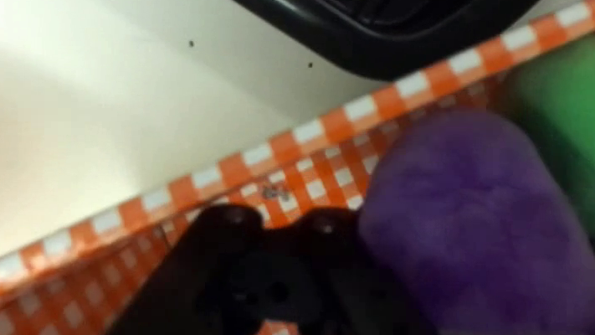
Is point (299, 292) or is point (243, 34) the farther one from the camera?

Point (243, 34)

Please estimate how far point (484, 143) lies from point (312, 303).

Roughly 0.048 m

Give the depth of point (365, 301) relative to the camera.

Roughly 0.096 m

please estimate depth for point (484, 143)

Roughly 0.128 m

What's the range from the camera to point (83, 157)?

Roughly 0.218 m

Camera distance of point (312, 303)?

Roughly 0.119 m

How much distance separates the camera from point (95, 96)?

Roughly 0.213 m

